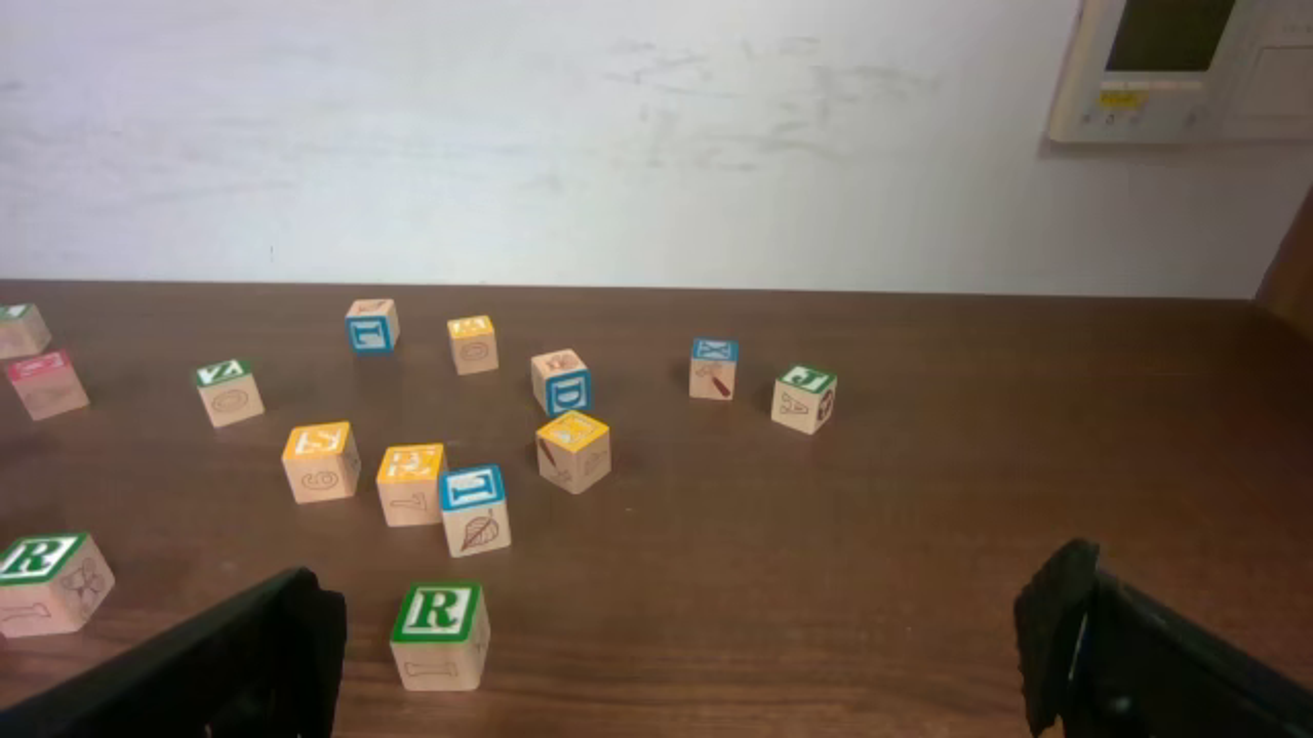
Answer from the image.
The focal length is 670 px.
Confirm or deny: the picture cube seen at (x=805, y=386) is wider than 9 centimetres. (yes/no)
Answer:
No
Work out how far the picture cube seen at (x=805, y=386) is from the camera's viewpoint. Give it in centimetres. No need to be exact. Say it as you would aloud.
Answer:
Forty-two centimetres
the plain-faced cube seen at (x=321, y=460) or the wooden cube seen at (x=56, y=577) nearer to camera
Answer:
The wooden cube
